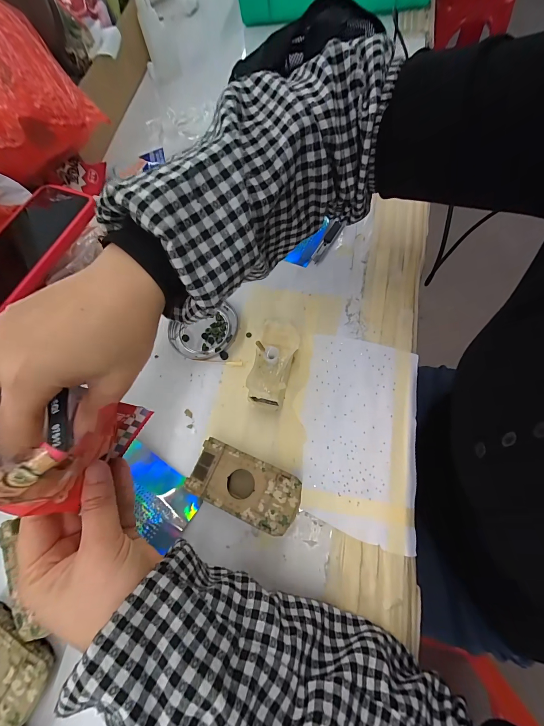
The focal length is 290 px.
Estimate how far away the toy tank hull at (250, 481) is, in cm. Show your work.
Edge pixels: (195, 464), (297, 512)
Actual size ≈ 10.2 cm
Size in the image = √((297 - 195)² + (512 - 464)²) = 113 px
Distance from the camera = focal length · actual size / size in the image = 290 · 10.2 / 113 = 26.2 cm
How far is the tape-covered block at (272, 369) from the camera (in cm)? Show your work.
Edge pixels: (284, 322), (260, 405)
Actual size ≈ 8.6 cm
Size in the image = √((284 - 260)² + (405 - 322)²) = 86 px
Distance from the camera = focal length · actual size / size in the image = 290 · 8.6 / 86 = 29.0 cm
